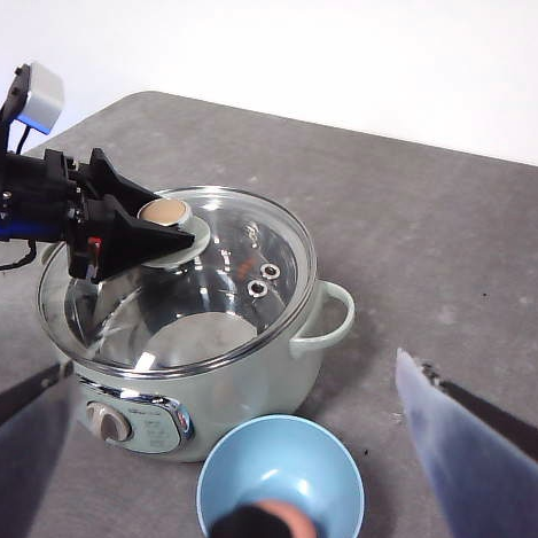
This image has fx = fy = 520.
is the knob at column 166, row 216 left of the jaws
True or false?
true
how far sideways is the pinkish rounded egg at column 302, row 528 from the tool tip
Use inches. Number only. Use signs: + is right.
2
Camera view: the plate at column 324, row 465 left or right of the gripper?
right
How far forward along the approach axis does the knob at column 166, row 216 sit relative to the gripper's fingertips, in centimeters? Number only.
28
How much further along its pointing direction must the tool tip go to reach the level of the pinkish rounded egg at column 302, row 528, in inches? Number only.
7
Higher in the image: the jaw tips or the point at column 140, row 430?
the jaw tips
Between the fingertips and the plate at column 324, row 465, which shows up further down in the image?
the plate at column 324, row 465
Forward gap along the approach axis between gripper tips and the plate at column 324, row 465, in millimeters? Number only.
211
